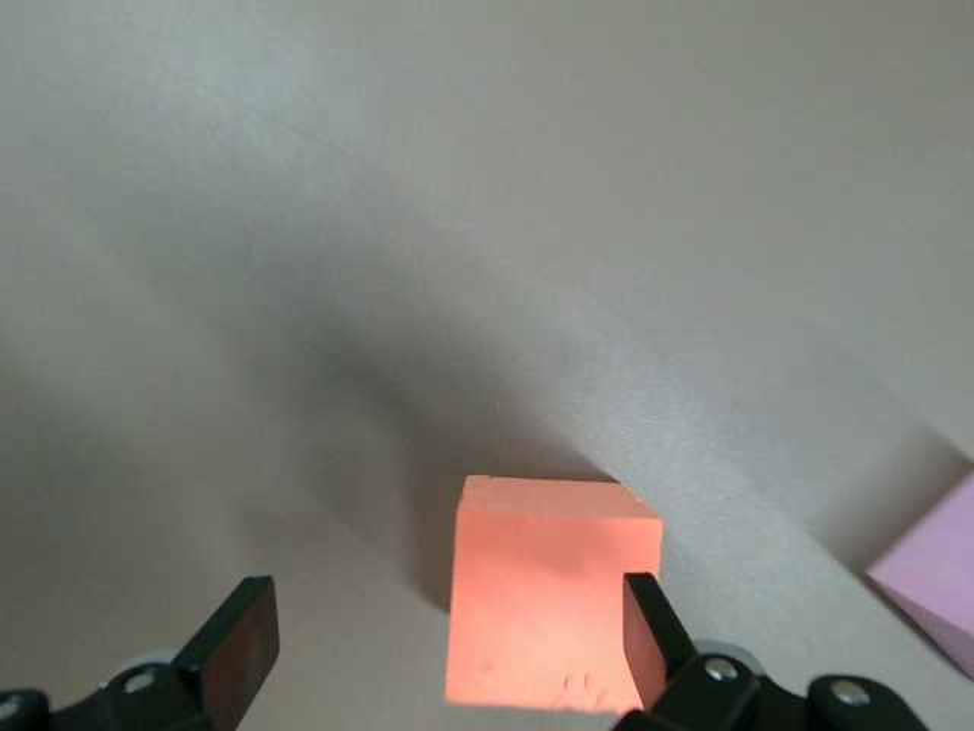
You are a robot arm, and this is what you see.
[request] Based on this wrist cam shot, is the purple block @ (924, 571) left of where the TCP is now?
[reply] No
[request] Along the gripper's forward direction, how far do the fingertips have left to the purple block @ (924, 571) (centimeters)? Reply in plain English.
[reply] Counting only the direction the gripper points, the purple block @ (924, 571) is ahead of the jaw tips by 4.1 cm.
